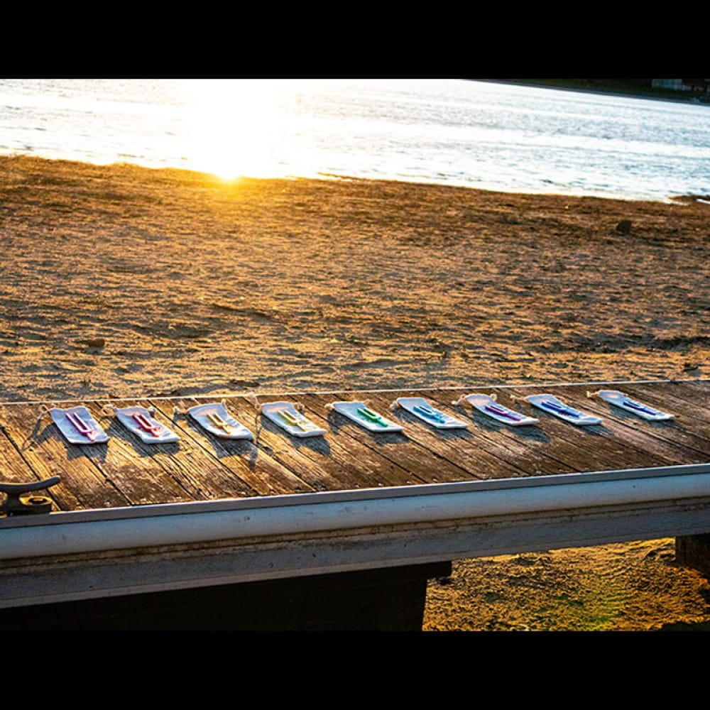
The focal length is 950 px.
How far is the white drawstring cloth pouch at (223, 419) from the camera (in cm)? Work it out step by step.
Endpoints: (188, 409), (253, 439)
True span: about 27.6 cm
Span in the image = sqrt((253 - 188)^2 + (439 - 409)^2) = 72 px
Distance from the camera = focal length * true span / span in the image = 950 * 27.6 / 72 = 364.2 cm
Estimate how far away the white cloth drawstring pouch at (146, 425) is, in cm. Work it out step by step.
Endpoints: (115, 410), (179, 440)
True span: about 26.3 cm
Span in the image = sqrt((179 - 115)^2 + (440 - 410)^2) = 71 px
Distance from the camera = focal length * true span / span in the image = 950 * 26.3 / 71 = 351.9 cm
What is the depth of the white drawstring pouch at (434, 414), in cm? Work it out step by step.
Endpoints: (400, 397), (458, 429)
True span: about 27.7 cm
Span in the image = sqrt((458 - 400)^2 + (429 - 397)^2) = 66 px
Distance from the camera = focal length * true span / span in the image = 950 * 27.7 / 66 = 398.7 cm
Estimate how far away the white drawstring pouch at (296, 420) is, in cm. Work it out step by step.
Endpoints: (260, 405), (326, 432)
True span: about 28.0 cm
Span in the image = sqrt((326 - 260)^2 + (432 - 405)^2) = 71 px
Distance from the camera = focal length * true span / span in the image = 950 * 28.0 / 71 = 374.6 cm
